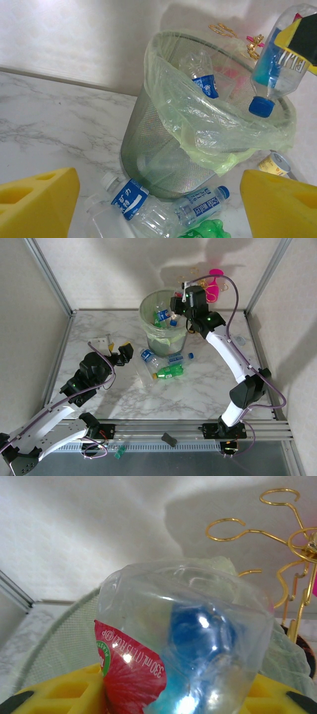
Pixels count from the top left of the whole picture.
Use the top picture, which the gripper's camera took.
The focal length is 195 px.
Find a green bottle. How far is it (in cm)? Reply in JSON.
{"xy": [208, 231], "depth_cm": 36.4}
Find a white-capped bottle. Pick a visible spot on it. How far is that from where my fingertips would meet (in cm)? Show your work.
Where the fingertips would meet: pixel (159, 178), depth ≈ 9.5 cm
White-capped bottle: pixel (126, 196), depth ≈ 34.3 cm
Ahead = object depth - fingertip depth = 34.3 - 9.5 = 24.8 cm
Right of the fingertips ≈ -5.7 cm
Down from the fingertips ≈ 10.9 cm
Straight-line distance = √(ahead² + right² + down²) = √(24.8² + (-5.7)² + 10.9²) = 27.7 cm
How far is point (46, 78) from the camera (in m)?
0.57
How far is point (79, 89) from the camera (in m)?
0.58
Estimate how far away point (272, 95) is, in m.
0.28
